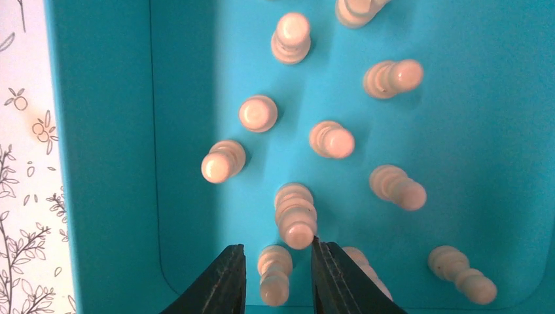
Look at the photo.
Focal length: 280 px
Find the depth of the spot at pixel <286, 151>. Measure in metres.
About 0.124 metres.
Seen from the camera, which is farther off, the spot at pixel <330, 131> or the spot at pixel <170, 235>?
The spot at pixel <170, 235>.
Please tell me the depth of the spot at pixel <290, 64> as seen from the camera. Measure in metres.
About 0.118 metres.
